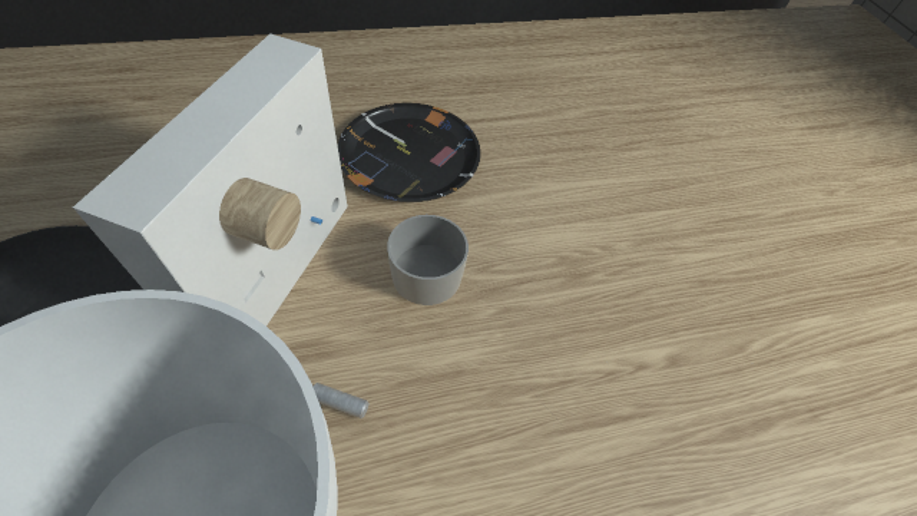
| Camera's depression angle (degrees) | 55° |
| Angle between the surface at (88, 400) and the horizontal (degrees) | 82° |
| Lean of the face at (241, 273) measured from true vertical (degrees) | 0° |
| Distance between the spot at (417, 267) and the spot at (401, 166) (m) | 0.125 metres |
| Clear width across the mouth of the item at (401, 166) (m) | 0.138 metres |
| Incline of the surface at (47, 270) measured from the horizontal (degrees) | 33° |
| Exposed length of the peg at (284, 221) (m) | 0.031 metres |
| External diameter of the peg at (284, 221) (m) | 0.036 metres |
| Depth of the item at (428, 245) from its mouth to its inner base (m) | 0.037 metres |
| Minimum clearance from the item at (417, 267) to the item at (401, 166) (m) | 0.045 metres |
